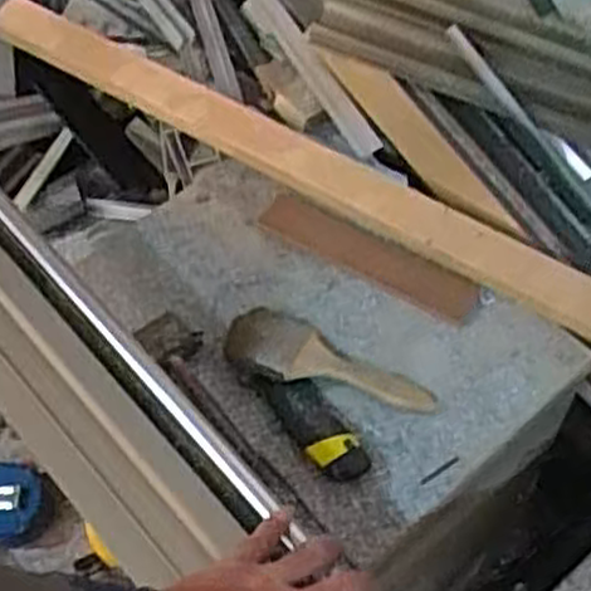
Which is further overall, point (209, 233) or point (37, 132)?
point (37, 132)

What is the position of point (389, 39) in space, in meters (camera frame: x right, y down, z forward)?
(0.090, -0.245, 0.930)

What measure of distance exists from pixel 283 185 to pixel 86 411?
302mm

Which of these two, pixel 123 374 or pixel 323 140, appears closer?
pixel 123 374

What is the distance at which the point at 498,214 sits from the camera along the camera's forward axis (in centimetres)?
95.8

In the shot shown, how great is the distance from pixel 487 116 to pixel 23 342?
0.483 metres

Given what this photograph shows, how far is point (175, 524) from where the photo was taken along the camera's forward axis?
0.704m

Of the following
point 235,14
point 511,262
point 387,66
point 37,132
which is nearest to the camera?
point 511,262

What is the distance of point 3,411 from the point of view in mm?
812

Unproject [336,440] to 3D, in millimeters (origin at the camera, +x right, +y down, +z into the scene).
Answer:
(33, 118, 769)

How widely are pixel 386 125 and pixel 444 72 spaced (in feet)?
0.265

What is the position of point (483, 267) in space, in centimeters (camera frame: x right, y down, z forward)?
(17.0, -2.5, 86.1)

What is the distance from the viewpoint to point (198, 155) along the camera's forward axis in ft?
4.017

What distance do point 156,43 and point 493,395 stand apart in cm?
62.0

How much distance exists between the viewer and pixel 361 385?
0.811 m

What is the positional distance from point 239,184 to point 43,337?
260 mm

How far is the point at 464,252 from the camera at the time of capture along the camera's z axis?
86.7 cm

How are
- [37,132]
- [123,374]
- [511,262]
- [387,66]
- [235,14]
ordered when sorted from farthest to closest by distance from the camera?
[37,132] → [235,14] → [387,66] → [511,262] → [123,374]

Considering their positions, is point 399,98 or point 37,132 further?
point 37,132

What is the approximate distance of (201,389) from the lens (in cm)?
81.2

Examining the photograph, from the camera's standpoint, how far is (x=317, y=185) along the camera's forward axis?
90.9cm

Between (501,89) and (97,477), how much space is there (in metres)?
0.520

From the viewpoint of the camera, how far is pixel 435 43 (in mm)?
912
